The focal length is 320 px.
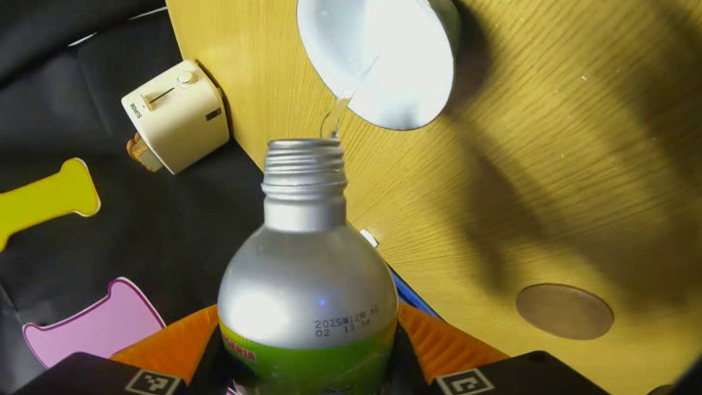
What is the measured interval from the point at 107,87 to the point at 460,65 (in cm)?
80.0

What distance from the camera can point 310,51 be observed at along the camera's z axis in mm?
143

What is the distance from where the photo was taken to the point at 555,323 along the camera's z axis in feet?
0.78

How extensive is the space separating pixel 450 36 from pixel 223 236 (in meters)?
0.53

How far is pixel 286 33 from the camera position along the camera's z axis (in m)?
0.23

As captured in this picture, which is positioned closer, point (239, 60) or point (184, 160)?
point (239, 60)

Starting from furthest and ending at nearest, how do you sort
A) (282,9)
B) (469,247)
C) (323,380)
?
(469,247) → (282,9) → (323,380)

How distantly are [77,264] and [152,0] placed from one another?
30.97 inches

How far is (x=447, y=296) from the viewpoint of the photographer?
15.39 inches

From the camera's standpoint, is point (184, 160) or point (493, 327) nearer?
point (493, 327)

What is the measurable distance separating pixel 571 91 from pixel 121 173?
0.68 meters

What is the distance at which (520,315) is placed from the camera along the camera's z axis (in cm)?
27.9

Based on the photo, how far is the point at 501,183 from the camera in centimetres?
18.4

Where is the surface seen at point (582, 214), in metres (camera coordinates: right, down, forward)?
(0.133, 0.016, 0.144)

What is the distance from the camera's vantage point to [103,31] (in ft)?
1.84

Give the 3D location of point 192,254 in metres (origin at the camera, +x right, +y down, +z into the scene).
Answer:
(-0.267, 0.118, 0.486)

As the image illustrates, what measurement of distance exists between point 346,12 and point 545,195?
15.4cm

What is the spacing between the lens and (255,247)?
0.312ft

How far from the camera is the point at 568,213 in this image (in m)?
0.15

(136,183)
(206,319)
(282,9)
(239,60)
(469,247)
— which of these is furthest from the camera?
(136,183)

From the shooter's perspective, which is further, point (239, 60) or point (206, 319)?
point (239, 60)

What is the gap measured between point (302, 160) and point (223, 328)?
71 millimetres

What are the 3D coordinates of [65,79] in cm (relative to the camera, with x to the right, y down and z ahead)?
(-73.7, -32.7, 51.0)
